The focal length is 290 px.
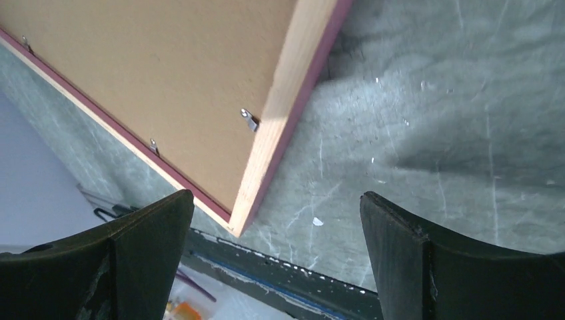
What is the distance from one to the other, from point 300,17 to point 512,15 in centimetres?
8.0

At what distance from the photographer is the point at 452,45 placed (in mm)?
111

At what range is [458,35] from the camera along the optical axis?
4.27 inches

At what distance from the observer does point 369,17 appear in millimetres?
122

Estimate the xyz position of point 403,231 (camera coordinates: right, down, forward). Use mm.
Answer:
(37, 23, 93)

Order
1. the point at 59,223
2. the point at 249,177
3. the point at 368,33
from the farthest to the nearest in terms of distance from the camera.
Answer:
the point at 59,223
the point at 249,177
the point at 368,33

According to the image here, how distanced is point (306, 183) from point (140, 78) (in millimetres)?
173

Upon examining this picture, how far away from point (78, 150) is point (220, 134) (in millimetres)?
421

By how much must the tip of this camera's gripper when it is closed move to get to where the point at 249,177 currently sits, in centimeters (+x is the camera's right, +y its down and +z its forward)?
(-2.3, -0.5, 7.0)

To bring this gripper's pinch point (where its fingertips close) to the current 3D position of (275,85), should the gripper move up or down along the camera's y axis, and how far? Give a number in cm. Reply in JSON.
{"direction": "up", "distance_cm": 5.9}

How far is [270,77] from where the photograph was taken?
17.0cm

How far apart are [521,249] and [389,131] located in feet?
0.293

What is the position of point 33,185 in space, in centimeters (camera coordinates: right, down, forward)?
(-55.7, 5.9, 62.7)

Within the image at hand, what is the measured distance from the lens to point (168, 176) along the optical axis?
0.321m

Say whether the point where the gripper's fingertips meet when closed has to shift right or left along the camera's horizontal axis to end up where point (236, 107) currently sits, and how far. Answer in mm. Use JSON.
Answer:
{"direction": "left", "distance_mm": 30}

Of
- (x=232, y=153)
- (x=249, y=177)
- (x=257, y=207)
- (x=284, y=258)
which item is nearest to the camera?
(x=249, y=177)

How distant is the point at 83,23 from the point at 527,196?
0.342m

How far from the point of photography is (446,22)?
108 mm

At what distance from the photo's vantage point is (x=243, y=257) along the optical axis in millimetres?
356

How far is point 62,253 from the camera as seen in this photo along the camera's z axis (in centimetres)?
6.7

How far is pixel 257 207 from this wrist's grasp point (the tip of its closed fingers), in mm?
119

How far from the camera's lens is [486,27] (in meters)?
0.102

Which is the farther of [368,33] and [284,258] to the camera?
[284,258]

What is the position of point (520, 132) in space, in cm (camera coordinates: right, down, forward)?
(9.4, -1.1, 11.5)

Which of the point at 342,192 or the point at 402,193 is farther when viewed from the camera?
the point at 342,192

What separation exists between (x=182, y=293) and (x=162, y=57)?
0.533 meters

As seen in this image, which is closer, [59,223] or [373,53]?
[373,53]
